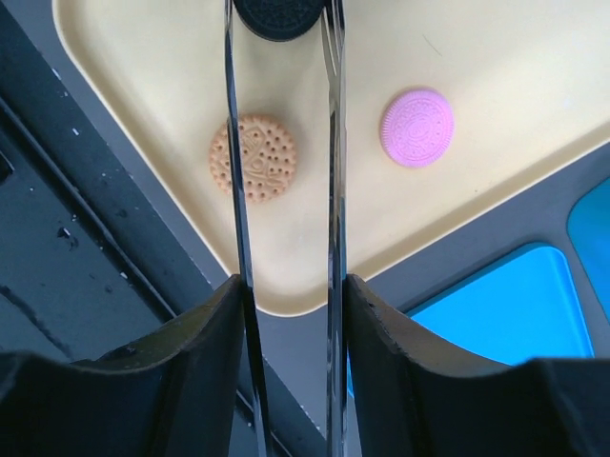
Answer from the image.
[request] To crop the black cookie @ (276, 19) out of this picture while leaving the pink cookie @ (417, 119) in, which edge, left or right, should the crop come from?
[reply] left
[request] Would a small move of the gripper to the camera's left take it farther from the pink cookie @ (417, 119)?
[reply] yes
